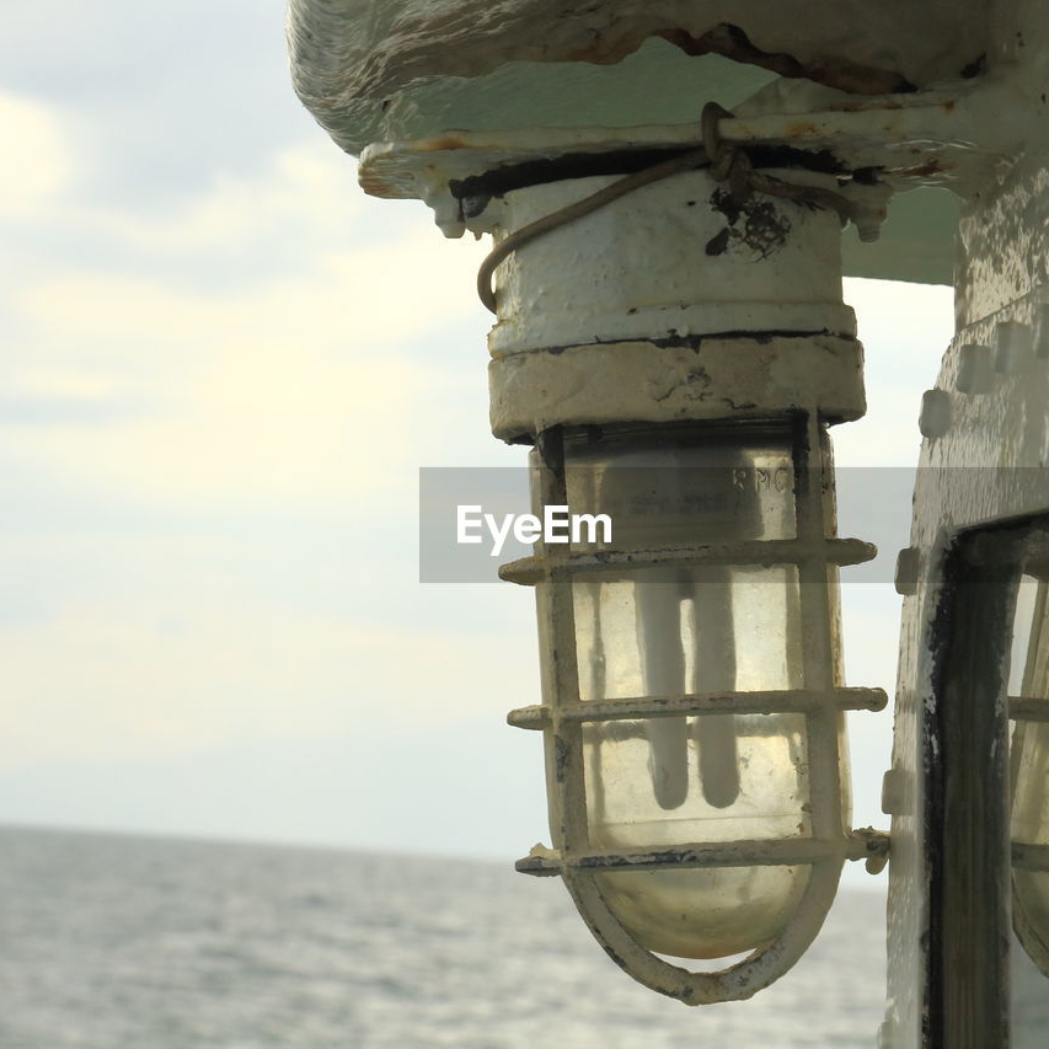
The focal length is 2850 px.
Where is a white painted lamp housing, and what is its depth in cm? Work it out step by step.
Position in the image: (684, 565)
Edges: (665, 180), (716, 999)
Size in the image = √((716 - 665)² + (999 - 180)²) = 821 px
Real size ≈ 29.2 cm
Distance from the camera = focal length · real size / size in the image = 2850 · 29.2 / 821 = 101.4 cm
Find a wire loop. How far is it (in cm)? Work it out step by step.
Position in the image: (705, 156)
Edges: (481, 260), (840, 194)
Size in the image = √((840 - 481)² + (260 - 194)²) = 365 px
Real size ≈ 12.7 cm
Distance from the camera = focal length · real size / size in the image = 2850 · 12.7 / 365 = 99.2 cm
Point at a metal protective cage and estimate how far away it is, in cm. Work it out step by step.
Position in the image: (802, 701)
Edges: (699, 1004), (797, 418)
Size in the image = √((797 - 699)² + (1004 - 418)²) = 594 px
Real size ≈ 21.1 cm
Distance from the camera = focal length · real size / size in the image = 2850 · 21.1 / 594 = 101.2 cm
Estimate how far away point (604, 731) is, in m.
1.025
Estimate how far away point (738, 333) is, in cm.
100.2
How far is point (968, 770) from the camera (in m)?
0.968
